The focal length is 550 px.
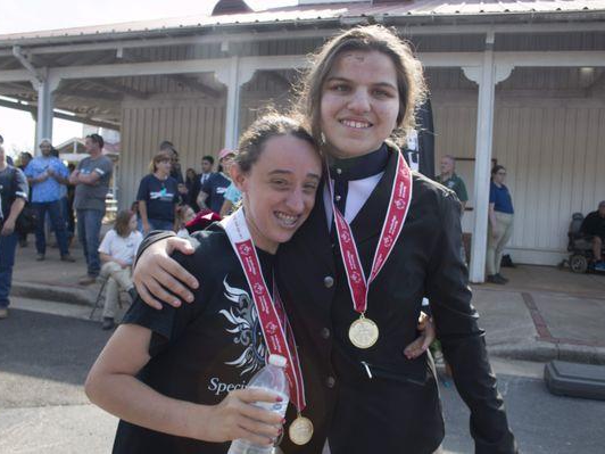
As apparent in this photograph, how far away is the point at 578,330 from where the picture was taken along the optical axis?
6.30m

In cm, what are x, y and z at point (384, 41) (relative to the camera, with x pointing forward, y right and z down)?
(163, 24, -55)

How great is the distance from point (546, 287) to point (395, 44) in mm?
8235

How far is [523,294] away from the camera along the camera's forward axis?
26.8 ft

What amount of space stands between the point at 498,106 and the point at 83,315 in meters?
8.92

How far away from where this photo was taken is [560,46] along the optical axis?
10557 mm

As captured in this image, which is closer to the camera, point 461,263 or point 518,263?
point 461,263

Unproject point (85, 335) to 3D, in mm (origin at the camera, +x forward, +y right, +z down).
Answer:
(6238, -2427, 1211)

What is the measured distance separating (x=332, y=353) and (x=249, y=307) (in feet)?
0.87

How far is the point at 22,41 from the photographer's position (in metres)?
10.3

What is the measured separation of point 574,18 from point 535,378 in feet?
16.3

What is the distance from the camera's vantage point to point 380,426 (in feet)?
5.00

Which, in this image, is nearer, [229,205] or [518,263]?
[229,205]

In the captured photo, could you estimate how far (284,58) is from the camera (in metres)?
9.51

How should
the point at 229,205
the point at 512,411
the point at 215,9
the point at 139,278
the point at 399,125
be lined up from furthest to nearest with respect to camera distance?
the point at 215,9, the point at 229,205, the point at 512,411, the point at 399,125, the point at 139,278

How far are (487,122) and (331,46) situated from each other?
25.4 ft

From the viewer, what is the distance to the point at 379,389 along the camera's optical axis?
1.53 m

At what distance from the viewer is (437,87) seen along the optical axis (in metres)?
11.8

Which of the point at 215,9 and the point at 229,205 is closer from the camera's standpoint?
the point at 229,205

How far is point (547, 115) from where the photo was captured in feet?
37.0

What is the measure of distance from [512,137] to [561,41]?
201cm

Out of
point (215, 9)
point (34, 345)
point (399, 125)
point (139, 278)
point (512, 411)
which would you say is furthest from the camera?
point (215, 9)

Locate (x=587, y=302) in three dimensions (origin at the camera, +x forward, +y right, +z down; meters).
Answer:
(7.78, 4.03, 1.06)
